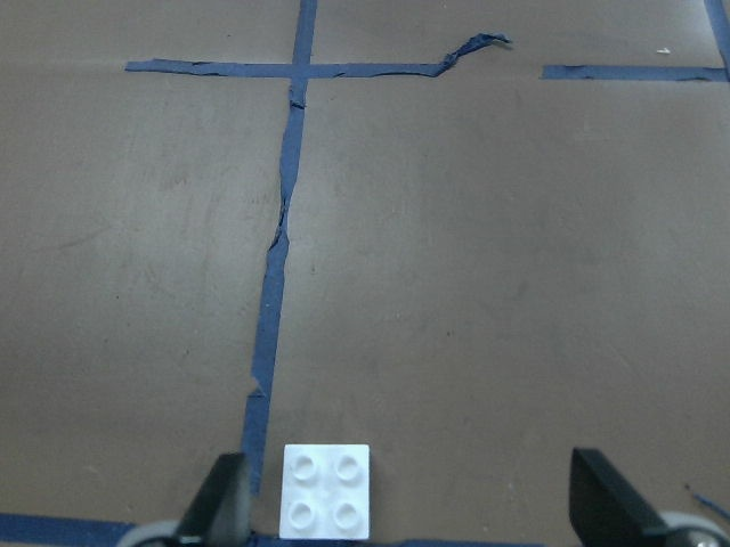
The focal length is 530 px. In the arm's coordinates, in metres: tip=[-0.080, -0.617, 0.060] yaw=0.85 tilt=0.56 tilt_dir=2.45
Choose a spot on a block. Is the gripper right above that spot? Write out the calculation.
Block: at (325, 484)
Where the gripper would land: (400, 480)
Error right in the image ~ -0.028 m
Error up in the image ~ -0.003 m
Image right, in the arm's axes = (cos(yaw), sin(yaw)) = (cos(0.85), sin(0.85)) = (0.660, 0.751)
Image up, in the arm's axes = (-sin(yaw), cos(yaw)) = (-0.751, 0.660)
Move = error right * image right + error up * image up = -0.028 * (0.660, 0.751) + (-0.003) * (-0.751, 0.660) = (-0.016, -0.023) m
Target = tip + move = (-0.080, -0.617) + (-0.016, -0.023) = (-0.096, -0.640) m
Distance to move = sqrt((-0.016)**2 + (-0.023)**2) = 0.028 m
Lined up (within 0.02 m)? 0.028 >= 0.02, so no
